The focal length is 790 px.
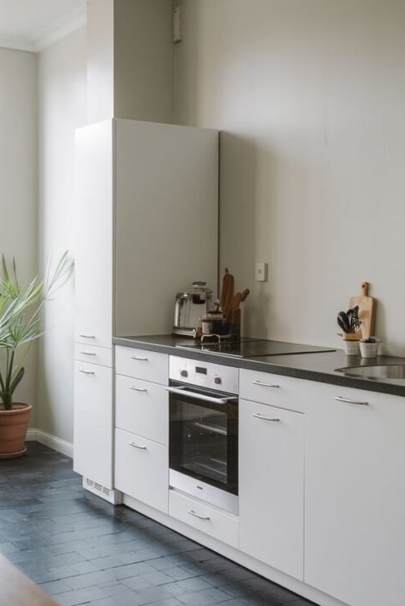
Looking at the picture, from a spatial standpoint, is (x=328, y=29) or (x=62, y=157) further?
(x=62, y=157)

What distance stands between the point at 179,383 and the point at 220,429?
354 millimetres

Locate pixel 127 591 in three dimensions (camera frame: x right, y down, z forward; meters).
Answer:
(-0.29, 1.10, 3.00)

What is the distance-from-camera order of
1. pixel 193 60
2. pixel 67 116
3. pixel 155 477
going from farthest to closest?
pixel 67 116, pixel 193 60, pixel 155 477

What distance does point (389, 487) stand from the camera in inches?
97.0

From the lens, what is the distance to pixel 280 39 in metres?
3.84

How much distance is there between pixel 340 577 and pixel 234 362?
37.0 inches

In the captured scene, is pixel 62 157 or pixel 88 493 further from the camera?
pixel 62 157

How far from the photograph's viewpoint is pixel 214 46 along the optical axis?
14.3ft

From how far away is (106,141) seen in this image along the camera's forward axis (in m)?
4.09

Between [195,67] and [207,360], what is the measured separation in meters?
1.98

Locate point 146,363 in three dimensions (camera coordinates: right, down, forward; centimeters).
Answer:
(-27, 29, 385)

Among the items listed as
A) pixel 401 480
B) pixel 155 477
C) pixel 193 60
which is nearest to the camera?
pixel 401 480

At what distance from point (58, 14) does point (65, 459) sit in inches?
117

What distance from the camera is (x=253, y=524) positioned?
10.3 ft

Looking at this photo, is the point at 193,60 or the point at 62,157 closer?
the point at 193,60

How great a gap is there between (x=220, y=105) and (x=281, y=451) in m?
2.13

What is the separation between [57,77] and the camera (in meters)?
5.57

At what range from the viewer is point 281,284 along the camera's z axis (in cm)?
384

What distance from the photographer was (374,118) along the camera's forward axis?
3.27 metres

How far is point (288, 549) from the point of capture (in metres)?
2.92

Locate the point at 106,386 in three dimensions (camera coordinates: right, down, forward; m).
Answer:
(-0.51, 0.44, 4.20)

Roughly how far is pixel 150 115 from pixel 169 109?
0.15m
